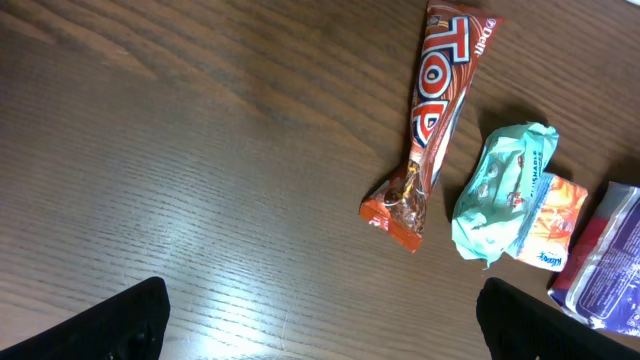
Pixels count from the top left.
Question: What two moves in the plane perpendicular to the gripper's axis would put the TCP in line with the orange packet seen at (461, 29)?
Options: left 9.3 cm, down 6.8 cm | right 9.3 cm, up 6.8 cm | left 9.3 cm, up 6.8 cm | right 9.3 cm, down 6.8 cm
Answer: right 9.3 cm, up 6.8 cm

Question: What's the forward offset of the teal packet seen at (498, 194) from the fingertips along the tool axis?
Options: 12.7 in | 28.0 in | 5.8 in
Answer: 5.8 in

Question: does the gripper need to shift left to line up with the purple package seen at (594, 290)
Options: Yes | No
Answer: No

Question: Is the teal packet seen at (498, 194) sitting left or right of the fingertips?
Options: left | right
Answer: right

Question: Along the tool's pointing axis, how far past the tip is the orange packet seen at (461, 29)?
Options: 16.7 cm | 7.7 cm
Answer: 16.7 cm

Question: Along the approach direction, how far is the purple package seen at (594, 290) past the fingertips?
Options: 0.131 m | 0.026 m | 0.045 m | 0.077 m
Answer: 0.131 m

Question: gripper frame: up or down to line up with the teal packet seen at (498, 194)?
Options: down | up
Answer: down

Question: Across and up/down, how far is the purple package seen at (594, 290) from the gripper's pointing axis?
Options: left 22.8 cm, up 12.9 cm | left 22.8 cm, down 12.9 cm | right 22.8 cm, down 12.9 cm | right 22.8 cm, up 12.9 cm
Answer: right 22.8 cm, down 12.9 cm

